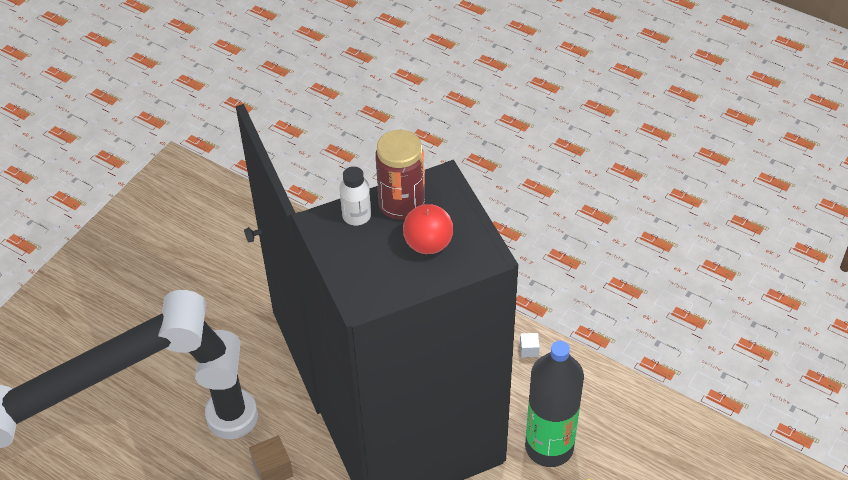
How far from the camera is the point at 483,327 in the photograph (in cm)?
199.0

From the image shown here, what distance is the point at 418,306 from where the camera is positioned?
1877 millimetres

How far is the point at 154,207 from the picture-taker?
2744mm

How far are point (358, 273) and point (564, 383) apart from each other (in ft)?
1.477

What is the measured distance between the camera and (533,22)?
4.339 meters

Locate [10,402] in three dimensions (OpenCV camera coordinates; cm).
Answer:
(-66.0, 26.0, 210.9)

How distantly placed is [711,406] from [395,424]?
60.68 inches

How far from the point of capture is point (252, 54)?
13.997ft

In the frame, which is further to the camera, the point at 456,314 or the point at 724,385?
the point at 724,385

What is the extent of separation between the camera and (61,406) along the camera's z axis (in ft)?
8.020

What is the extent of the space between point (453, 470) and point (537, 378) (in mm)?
248

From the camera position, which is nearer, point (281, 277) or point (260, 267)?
point (281, 277)

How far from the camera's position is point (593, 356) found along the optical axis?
2494mm

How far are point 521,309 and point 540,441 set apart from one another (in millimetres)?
1336

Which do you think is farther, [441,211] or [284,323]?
[284,323]

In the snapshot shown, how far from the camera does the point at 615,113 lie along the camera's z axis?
4.073m

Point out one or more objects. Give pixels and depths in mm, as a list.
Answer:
- bottle (355, 197): 1914 mm
- jar (400, 173): 1880 mm

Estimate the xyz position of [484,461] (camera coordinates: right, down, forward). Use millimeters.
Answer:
(106, 389, 2316)
